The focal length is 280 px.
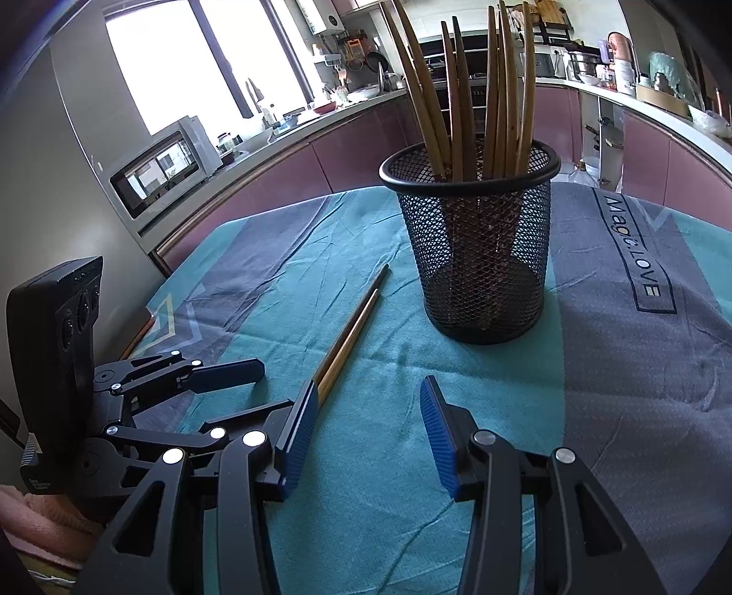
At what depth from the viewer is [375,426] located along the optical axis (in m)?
0.141

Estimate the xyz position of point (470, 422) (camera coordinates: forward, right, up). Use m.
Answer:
(0.087, 0.035, -0.036)

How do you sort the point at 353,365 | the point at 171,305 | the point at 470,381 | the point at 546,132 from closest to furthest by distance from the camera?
the point at 470,381, the point at 353,365, the point at 171,305, the point at 546,132

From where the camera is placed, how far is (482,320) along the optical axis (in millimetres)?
142

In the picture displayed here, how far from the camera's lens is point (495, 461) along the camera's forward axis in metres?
0.064

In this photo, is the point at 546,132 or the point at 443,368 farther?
the point at 546,132

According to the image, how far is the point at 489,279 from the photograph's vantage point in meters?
0.122

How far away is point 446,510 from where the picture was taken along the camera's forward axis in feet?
0.328

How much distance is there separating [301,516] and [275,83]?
2.380 m

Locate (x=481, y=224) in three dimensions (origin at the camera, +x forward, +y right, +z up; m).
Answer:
(0.101, 0.045, 0.037)

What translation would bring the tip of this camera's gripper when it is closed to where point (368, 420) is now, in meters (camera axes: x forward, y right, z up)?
(0.015, -0.001, -0.019)

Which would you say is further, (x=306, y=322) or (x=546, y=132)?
(x=546, y=132)

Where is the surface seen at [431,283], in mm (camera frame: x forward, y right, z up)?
(147, 34, 18)

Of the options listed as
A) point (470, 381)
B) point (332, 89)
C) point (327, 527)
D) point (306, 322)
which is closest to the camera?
point (327, 527)

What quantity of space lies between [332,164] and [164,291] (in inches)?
36.98

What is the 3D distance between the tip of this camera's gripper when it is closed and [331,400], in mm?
41

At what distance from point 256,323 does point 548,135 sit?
2.346 m

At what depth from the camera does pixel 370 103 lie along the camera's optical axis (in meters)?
1.276

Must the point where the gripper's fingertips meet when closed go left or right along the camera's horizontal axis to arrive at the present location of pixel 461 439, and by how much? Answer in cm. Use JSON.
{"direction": "right", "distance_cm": 2.8}

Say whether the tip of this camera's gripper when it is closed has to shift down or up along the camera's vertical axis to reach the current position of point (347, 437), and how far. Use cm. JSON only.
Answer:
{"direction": "down", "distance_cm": 2.8}

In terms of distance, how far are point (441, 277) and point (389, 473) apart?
0.328ft

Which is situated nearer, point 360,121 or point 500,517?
point 500,517

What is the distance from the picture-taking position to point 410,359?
16.3cm

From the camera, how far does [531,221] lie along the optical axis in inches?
3.95

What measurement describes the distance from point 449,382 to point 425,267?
0.206 feet

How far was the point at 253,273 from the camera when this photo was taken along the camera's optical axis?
304mm

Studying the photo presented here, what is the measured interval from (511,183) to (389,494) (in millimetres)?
140
